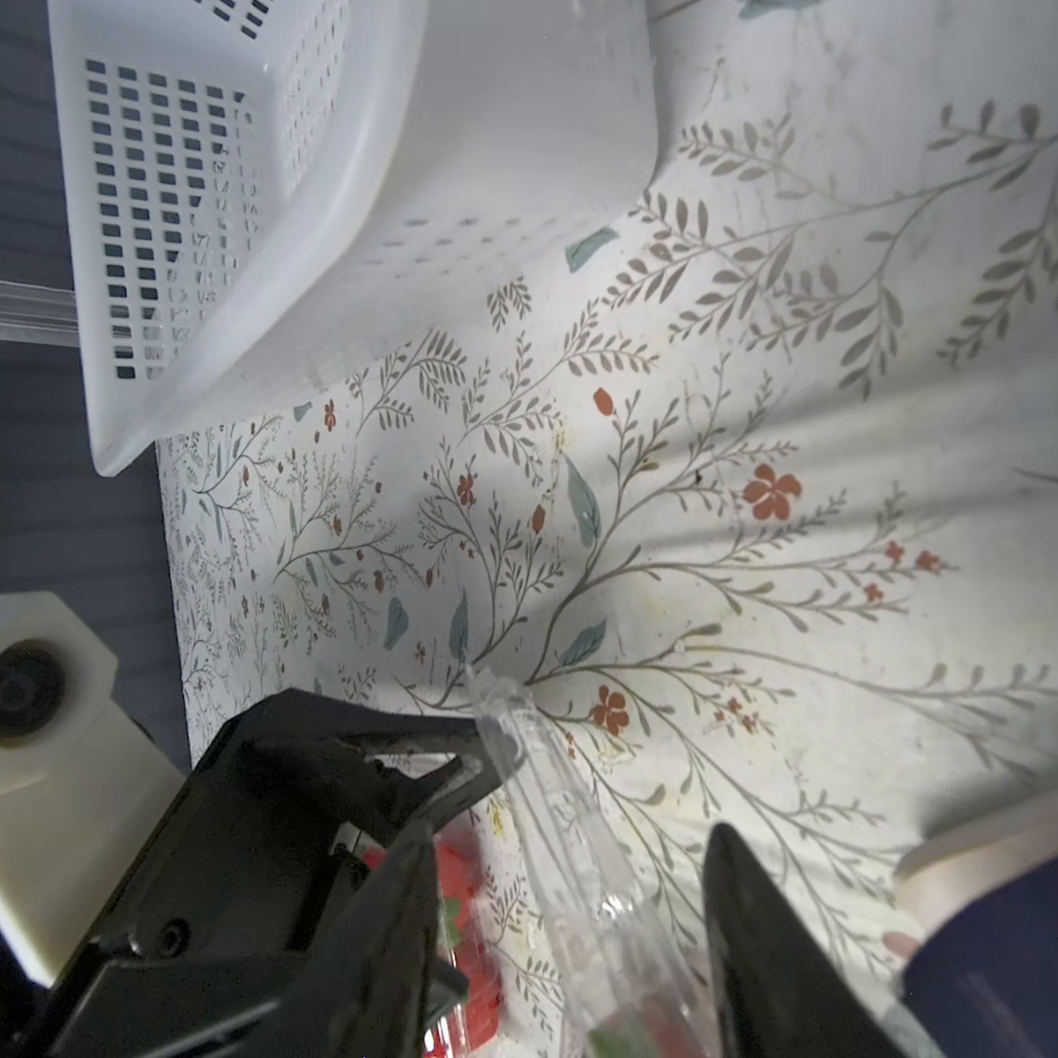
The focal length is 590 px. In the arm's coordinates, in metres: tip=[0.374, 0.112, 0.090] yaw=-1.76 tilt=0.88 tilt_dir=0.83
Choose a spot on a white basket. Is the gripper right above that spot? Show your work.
White basket: pixel (327, 163)
Where the gripper would land: (806, 720)
Gap right in the image ≈ -0.023 m
Gap up in the image ≈ 0.099 m
Image right, in the arm's axes = (cos(yaw), sin(yaw)) = (cos(-1.76), sin(-1.76)) = (-0.188, -0.982)
Image up, in the arm's axes = (-sin(yaw), cos(yaw)) = (0.982, -0.188)
Move = gap right × image right + gap up × image up = -0.023 × (-0.188, -0.982) + 0.099 × (0.982, -0.188) = (0.102, 0.004) m
Goal = tip + move = (0.374, 0.112) + (0.102, 0.004) = (0.476, 0.116) m
Length of the move = √(0.102² + 0.004²) = 0.102 m
Lined up (within 0.02 m)? 0.102 ≥ 0.02, so no
